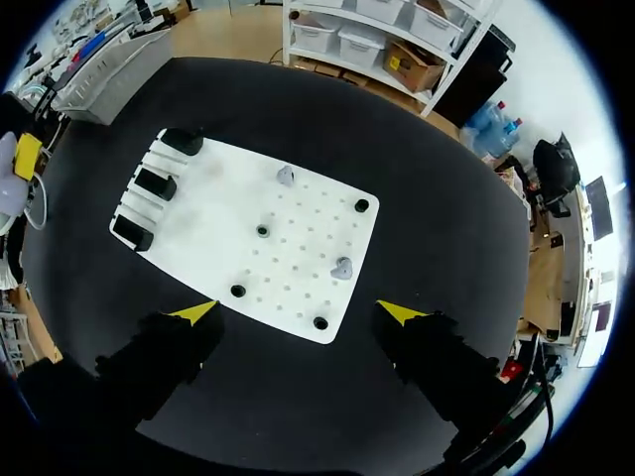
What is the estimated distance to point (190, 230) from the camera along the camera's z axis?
19.2 centimetres

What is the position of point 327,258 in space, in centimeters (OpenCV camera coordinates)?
(2.1, 2.6, 19.7)

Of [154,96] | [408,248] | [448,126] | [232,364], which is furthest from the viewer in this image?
[448,126]

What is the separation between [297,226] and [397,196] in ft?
0.399

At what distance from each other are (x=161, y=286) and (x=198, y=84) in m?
0.309

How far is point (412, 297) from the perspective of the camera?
0.657 feet

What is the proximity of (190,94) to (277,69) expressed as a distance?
14.4 cm

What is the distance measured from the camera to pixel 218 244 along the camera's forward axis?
192 millimetres

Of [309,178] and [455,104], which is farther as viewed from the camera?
[455,104]

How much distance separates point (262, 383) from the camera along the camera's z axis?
17.0 cm

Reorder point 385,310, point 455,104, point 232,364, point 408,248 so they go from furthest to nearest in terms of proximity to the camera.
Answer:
point 455,104, point 408,248, point 232,364, point 385,310

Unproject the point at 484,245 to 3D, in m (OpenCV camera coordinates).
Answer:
(0.262, 0.021, 0.223)

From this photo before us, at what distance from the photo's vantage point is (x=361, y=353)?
0.603 ft

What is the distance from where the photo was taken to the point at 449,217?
0.226 meters

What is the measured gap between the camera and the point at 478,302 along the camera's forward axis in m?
0.204

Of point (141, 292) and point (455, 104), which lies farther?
point (455, 104)

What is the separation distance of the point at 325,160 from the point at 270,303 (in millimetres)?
164

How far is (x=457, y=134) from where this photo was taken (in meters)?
1.261

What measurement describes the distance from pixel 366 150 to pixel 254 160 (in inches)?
5.24

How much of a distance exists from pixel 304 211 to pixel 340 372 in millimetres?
171

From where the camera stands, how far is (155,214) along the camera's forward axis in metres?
0.192

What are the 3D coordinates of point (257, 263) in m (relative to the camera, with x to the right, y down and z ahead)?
(-0.044, 0.030, 0.191)

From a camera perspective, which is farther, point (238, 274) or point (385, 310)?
point (238, 274)
